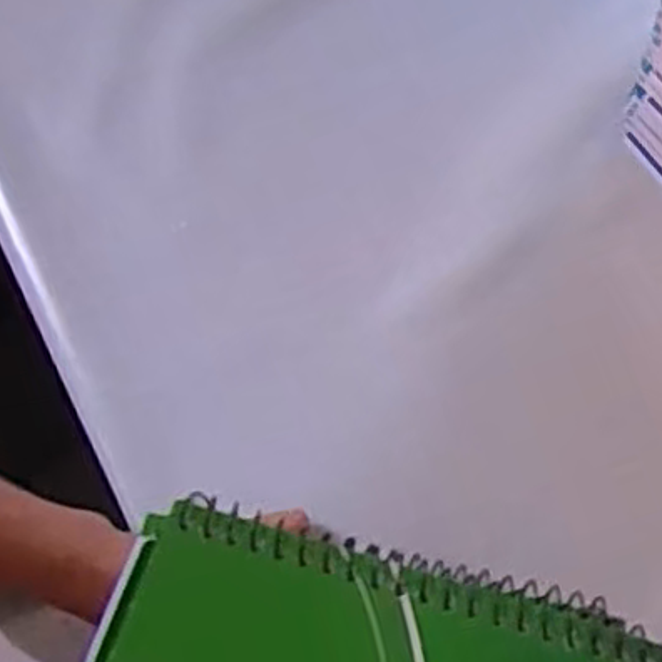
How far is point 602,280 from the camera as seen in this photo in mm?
582

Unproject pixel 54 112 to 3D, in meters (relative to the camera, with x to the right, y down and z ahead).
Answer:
(-0.171, -0.137, 0.678)

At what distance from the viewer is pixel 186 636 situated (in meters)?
0.281

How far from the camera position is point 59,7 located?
697mm

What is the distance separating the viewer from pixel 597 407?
1.856 feet

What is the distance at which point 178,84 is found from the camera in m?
0.668

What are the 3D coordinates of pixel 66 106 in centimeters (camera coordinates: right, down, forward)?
(-16.4, -14.2, 67.9)

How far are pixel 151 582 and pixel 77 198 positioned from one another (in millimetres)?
409

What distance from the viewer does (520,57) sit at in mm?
646

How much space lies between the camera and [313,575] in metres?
0.285

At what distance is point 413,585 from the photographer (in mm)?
284

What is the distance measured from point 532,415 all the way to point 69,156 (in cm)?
32.1

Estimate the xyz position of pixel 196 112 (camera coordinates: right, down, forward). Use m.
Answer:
(-0.082, -0.135, 0.659)

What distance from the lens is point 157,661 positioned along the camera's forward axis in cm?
28.0
